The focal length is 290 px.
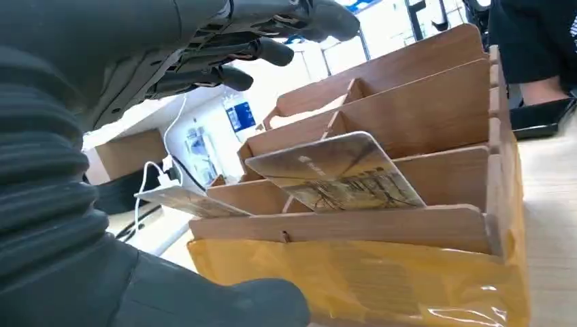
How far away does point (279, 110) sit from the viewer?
0.344 m

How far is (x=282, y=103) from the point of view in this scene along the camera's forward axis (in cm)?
34.2

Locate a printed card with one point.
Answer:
(333, 176)
